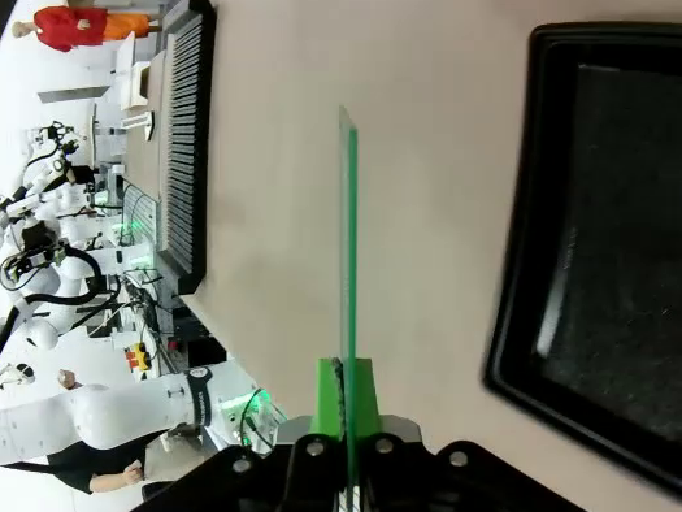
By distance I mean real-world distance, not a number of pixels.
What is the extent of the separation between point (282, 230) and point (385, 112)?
203mm

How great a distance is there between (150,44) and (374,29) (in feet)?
15.184

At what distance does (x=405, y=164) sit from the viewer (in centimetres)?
33.4

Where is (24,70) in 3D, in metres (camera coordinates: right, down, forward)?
(-3.346, -1.976, 3.877)

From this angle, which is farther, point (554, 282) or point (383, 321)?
point (383, 321)

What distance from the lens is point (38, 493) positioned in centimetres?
274.0

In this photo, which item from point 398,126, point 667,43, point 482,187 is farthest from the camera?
point 398,126

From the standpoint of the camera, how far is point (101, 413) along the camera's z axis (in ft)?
2.569

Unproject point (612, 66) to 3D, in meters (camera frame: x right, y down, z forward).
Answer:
(0.127, -0.088, 0.180)

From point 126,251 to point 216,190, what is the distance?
143.3 centimetres

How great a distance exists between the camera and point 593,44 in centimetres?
17.6

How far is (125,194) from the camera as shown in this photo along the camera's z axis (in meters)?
2.612

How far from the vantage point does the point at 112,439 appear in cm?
79.1

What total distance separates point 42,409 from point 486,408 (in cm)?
85.1

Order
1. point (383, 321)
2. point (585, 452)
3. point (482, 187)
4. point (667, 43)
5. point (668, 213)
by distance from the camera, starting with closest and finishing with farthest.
point (667, 43) < point (668, 213) < point (585, 452) < point (482, 187) < point (383, 321)

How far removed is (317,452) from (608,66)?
20.4cm

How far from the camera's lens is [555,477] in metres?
0.238

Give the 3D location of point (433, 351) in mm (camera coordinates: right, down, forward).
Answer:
(66, 68, 326)

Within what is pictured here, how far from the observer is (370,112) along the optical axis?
363 millimetres

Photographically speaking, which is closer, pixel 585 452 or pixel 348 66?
pixel 585 452

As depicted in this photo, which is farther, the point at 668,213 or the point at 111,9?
the point at 111,9

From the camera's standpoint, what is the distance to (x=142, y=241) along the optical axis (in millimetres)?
2141

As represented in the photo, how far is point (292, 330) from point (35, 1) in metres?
5.221
